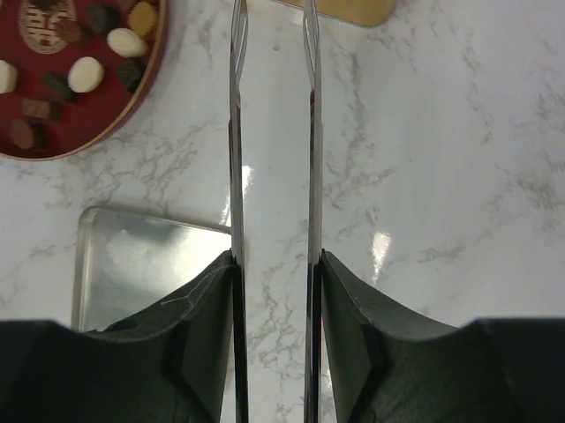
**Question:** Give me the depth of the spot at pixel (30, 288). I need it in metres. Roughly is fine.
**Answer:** about 0.40 metres

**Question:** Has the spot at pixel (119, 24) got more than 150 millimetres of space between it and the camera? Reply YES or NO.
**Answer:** YES

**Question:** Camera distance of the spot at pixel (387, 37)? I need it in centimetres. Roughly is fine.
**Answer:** about 30 centimetres

